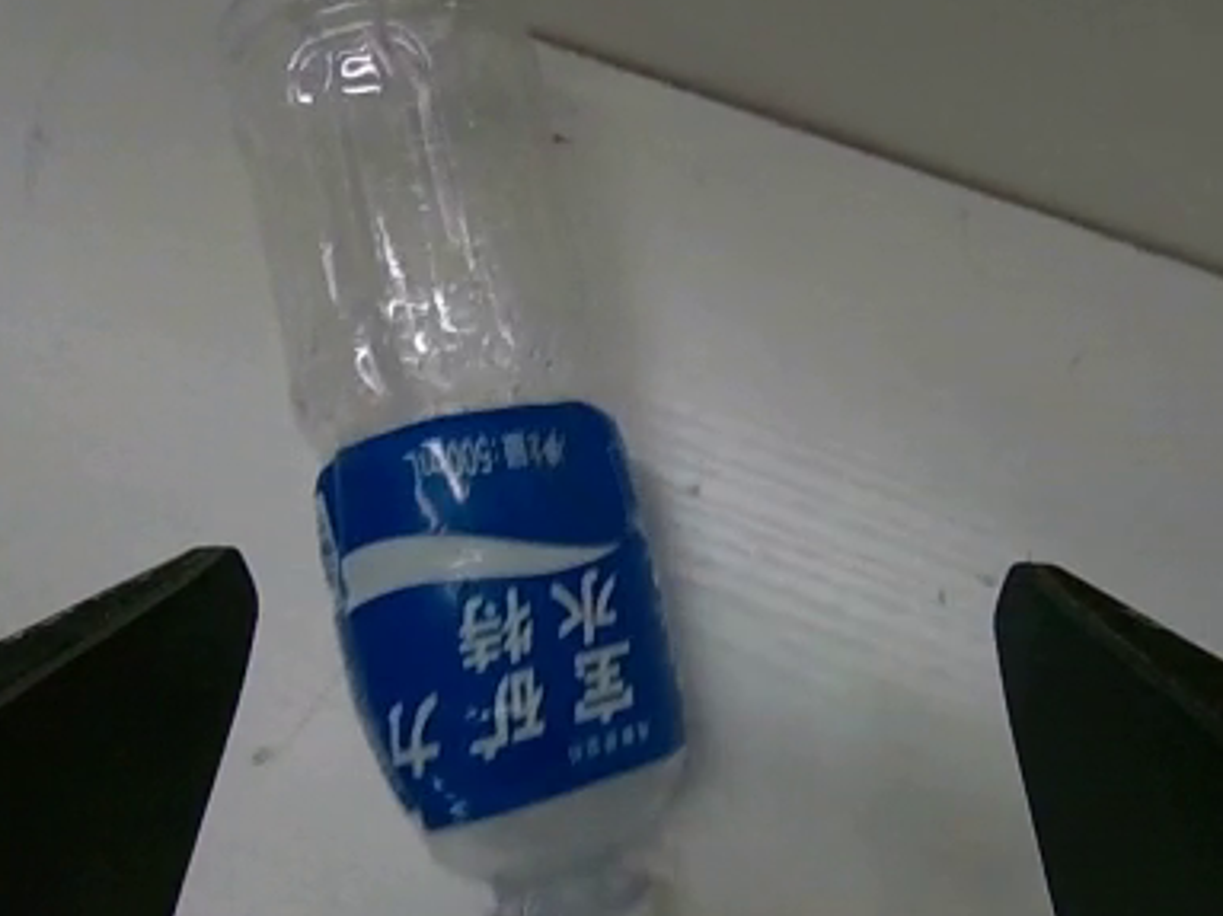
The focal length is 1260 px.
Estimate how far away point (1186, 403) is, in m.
0.264
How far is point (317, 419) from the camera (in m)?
0.231
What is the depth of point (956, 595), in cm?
26.3
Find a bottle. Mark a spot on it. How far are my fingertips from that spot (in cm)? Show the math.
Where the fingertips would meet: at (621, 592), depth ≈ 14.9 cm
Bottle: at (477, 505), depth ≈ 21.4 cm
Forward = object depth - fingertip depth = 21.4 - 14.9 = 6.5 cm
Right of the fingertips ≈ -2.7 cm
Down from the fingertips ≈ -0.8 cm
Straight-line distance = √(forward² + right² + down²) = √(6.5² + (-2.7)² + (-0.8)²) = 7.1 cm
